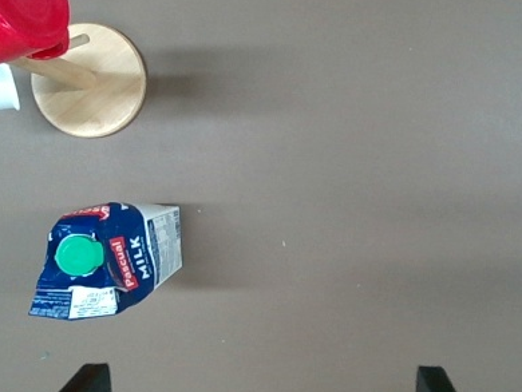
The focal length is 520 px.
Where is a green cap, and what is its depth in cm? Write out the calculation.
Location: (79, 256)
Edges: (55, 255), (103, 255)
Apparent size = 103 - 55 = 48 px
Real size ≈ 3.6 cm
Depth = focal length * real size / apparent size = 520 * 3.6 / 48 = 39.0 cm
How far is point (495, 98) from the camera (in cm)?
58.0
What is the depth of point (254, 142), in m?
0.584
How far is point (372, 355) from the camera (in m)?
0.605
